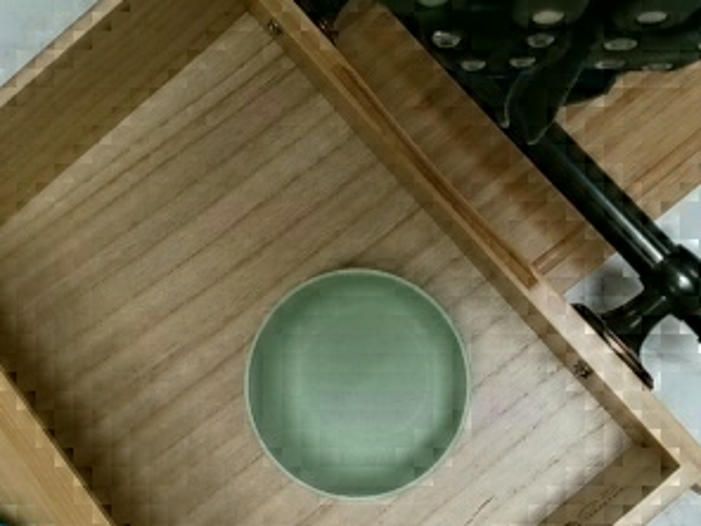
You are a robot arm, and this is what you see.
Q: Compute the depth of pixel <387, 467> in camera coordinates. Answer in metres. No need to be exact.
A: 0.39 m
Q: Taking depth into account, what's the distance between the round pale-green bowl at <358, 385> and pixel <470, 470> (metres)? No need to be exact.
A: 0.08 m
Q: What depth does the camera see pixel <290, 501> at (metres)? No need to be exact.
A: 0.41 m
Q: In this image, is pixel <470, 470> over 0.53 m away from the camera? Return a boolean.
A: false
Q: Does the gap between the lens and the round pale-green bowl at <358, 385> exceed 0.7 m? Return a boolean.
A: false
